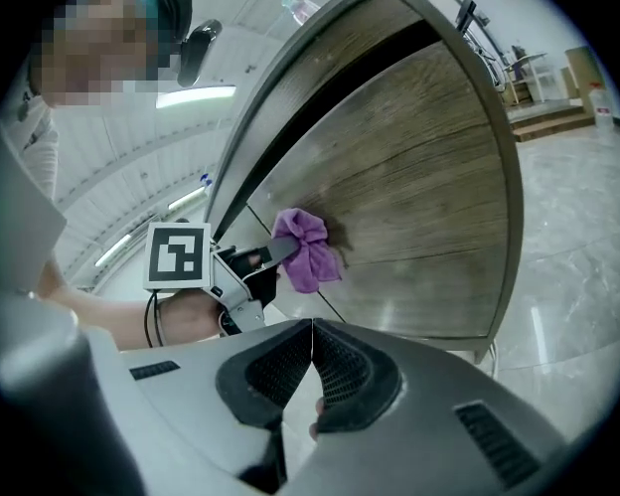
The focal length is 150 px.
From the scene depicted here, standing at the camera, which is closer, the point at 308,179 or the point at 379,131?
the point at 379,131

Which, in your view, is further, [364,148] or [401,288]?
[401,288]

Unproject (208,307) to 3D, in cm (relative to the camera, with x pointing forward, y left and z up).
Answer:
(14.0, 11.1, -6.5)

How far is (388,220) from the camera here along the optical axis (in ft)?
0.55

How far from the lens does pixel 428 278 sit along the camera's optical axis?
0.597 feet

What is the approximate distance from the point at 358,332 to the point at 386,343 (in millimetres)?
19

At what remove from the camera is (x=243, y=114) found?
0.15m

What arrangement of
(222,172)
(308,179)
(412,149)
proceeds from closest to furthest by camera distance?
(412,149) < (308,179) < (222,172)

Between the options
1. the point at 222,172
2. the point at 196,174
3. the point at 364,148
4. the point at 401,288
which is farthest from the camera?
the point at 196,174

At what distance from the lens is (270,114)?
0.15 m

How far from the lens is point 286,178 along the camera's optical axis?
205 mm

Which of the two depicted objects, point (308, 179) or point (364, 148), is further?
point (308, 179)

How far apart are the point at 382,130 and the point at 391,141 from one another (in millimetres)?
14

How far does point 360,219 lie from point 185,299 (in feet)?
0.73

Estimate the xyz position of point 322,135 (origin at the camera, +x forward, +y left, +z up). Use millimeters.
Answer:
(142, -13, 124)

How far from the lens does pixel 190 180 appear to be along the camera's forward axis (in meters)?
3.19

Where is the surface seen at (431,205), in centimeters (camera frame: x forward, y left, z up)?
(12.8, -12.7, 4.5)

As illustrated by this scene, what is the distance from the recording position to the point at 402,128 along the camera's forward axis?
3.94 inches

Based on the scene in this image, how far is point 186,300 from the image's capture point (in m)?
0.12

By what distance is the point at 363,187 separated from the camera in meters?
0.16

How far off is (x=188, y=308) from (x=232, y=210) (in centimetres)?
26.9

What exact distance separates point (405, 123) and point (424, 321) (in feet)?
1.08

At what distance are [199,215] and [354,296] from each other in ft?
17.73
